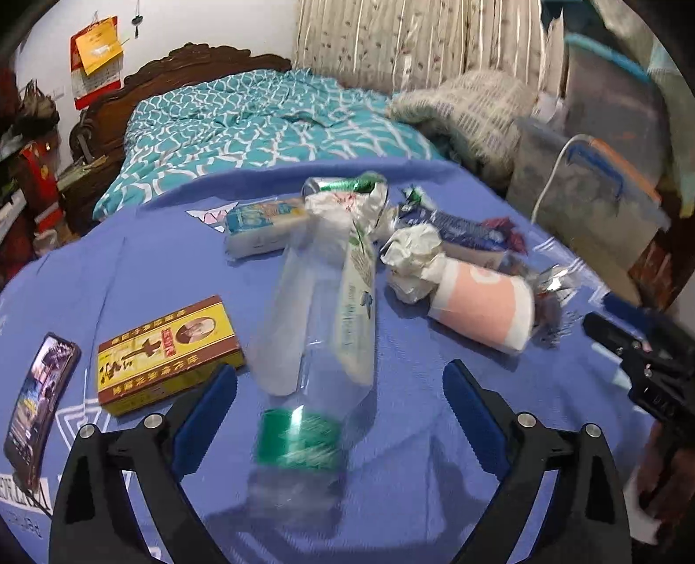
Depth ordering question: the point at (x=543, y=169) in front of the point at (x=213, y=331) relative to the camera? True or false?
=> False.
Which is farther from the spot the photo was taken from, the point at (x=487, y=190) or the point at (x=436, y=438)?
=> That's the point at (x=487, y=190).
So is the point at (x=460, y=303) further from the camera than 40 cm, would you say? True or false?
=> False.
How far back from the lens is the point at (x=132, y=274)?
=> Somewhere near 24.3 cm.
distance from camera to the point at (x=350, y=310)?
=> About 16.2 cm.
